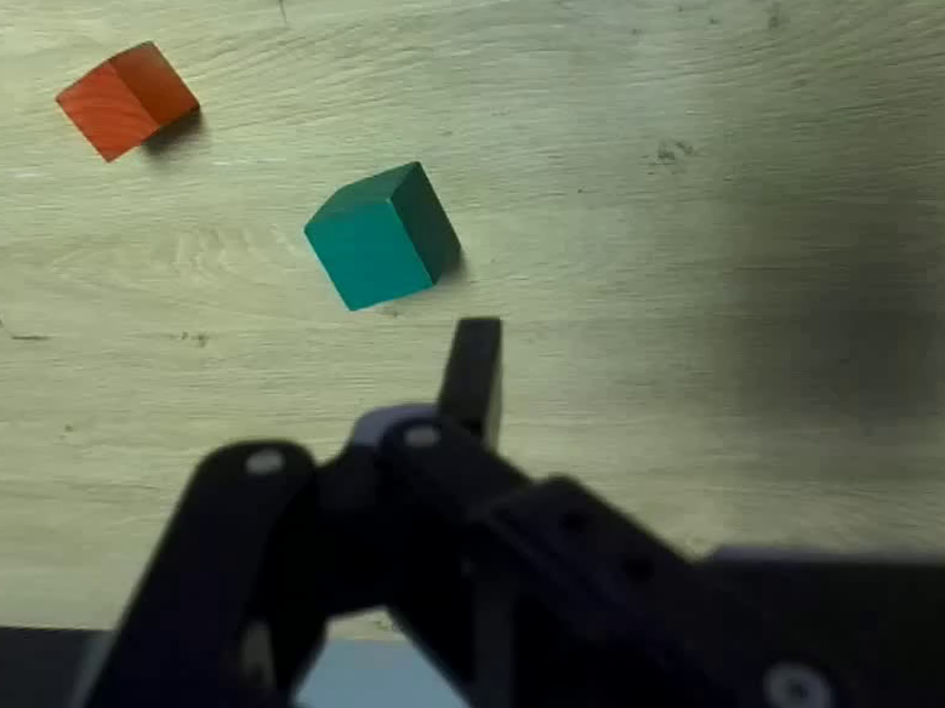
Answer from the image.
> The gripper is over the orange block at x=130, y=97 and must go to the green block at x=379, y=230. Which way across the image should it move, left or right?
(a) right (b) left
a
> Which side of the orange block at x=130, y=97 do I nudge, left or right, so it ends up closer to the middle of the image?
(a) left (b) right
a
